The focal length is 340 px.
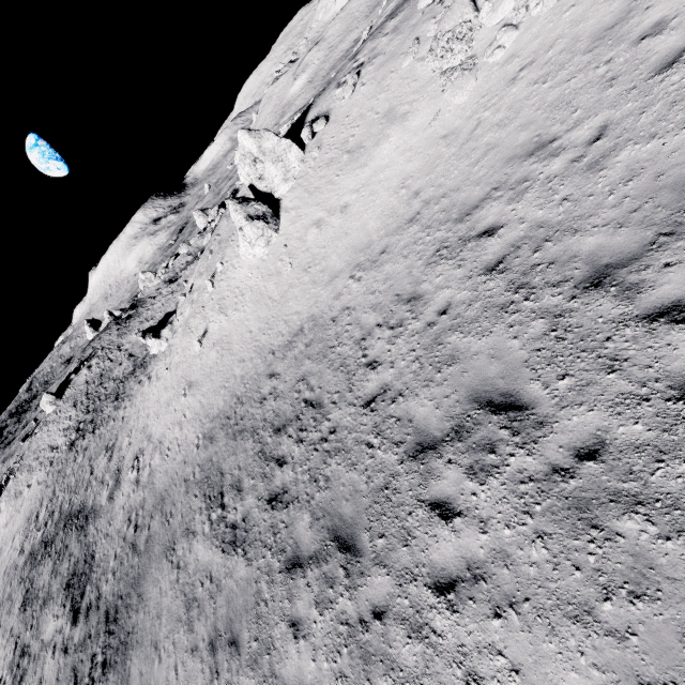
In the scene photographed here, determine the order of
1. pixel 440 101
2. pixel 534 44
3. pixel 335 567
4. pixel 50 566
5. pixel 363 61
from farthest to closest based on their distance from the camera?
1. pixel 50 566
2. pixel 363 61
3. pixel 440 101
4. pixel 534 44
5. pixel 335 567

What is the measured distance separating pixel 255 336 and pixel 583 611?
14.5m

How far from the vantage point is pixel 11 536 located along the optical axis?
34500 millimetres

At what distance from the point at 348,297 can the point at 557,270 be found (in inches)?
266

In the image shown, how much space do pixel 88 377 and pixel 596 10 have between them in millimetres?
56473

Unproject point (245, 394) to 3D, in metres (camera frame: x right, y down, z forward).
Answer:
(-4.08, 2.18, 14.41)

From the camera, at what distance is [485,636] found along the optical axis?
432cm

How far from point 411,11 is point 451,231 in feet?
43.0

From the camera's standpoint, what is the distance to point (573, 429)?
4594mm

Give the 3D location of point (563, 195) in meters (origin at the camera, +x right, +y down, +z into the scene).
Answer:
(4.21, -2.81, 6.53)

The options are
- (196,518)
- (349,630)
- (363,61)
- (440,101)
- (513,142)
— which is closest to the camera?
(349,630)

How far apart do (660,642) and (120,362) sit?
49371 millimetres

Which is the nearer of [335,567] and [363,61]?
[335,567]

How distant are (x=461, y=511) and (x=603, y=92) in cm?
825

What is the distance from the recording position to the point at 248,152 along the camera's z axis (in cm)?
1823

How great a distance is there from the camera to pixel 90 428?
1401 inches

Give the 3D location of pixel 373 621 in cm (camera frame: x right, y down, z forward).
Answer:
(51, 462, 567)

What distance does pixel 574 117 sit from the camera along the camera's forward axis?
7.01 metres

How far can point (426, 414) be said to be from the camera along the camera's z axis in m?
6.82

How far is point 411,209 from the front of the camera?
425 inches

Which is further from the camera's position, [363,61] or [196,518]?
[363,61]

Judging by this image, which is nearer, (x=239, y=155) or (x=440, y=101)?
(x=440, y=101)

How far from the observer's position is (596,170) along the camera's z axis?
6148 millimetres
